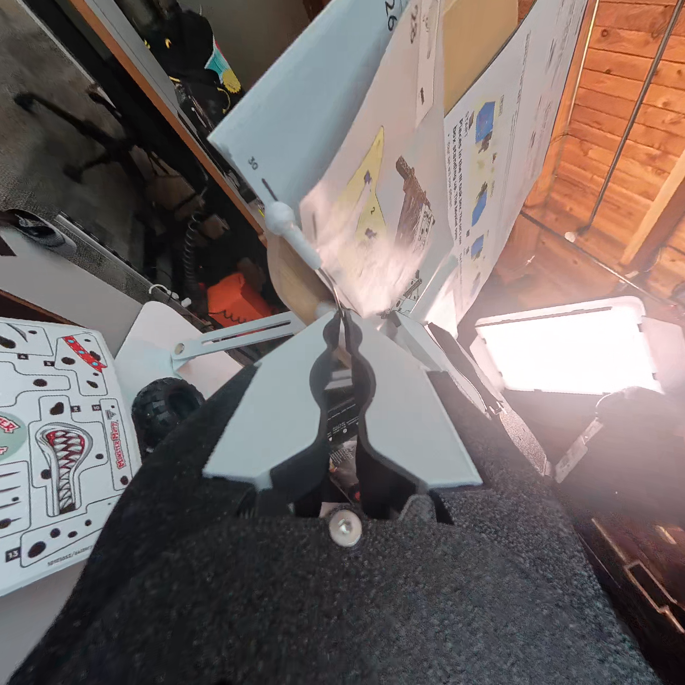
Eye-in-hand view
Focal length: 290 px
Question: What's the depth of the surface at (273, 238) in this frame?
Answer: 0.126 m.

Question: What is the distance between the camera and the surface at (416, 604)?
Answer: 0.043 m.

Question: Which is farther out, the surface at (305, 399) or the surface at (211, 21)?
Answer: The surface at (211, 21).

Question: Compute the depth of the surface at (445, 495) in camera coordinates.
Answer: 0.061 m.

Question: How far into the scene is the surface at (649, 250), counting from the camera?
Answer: 2.538 m.

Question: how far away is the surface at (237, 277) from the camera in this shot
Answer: 1.978 m.

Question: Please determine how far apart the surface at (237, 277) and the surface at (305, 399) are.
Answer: 2.077 m.

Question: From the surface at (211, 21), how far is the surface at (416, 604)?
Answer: 3.657 m.

